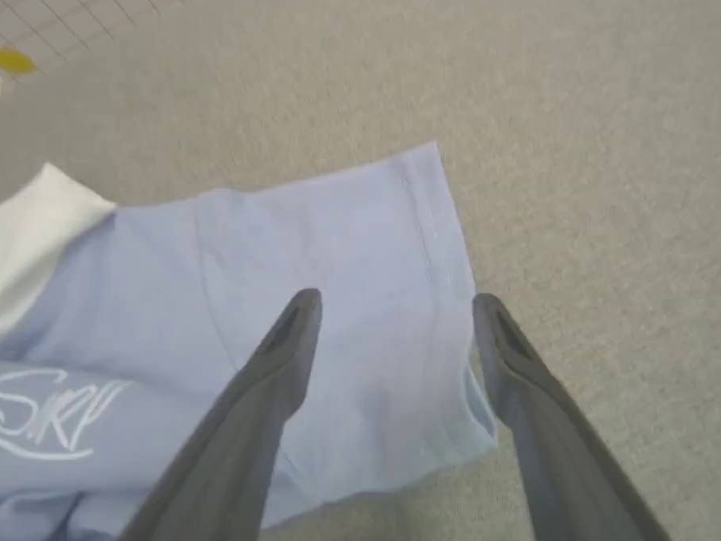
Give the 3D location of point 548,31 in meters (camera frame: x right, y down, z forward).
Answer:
(0.104, -0.132, 0.207)

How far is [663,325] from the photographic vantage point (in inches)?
5.76

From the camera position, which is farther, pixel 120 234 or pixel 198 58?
pixel 198 58

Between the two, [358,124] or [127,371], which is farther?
[358,124]

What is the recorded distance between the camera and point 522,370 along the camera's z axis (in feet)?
0.262

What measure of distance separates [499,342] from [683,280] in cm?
11.8

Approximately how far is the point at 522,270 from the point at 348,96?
0.430ft

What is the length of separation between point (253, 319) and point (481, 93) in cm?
15.9

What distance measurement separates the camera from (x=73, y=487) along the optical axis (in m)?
0.152

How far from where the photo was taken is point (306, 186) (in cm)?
19.5

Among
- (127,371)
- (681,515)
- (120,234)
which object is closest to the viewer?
(681,515)

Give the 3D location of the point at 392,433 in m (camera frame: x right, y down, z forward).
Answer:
(0.013, 0.063, 0.151)

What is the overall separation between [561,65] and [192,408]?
0.241 meters

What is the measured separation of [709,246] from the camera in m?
0.153

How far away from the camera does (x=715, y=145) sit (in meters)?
0.168

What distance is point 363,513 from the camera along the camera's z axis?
145mm

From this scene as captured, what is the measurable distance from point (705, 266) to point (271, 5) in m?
0.287

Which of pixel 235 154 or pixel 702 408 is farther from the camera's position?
pixel 235 154

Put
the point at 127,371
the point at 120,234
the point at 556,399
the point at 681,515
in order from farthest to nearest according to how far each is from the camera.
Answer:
the point at 120,234 > the point at 127,371 > the point at 681,515 > the point at 556,399

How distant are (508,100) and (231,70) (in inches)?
6.46

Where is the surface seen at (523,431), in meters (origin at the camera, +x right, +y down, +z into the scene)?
(0.032, 0.031, 0.074)

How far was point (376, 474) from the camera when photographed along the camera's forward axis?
0.486ft

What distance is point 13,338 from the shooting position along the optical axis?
192 mm
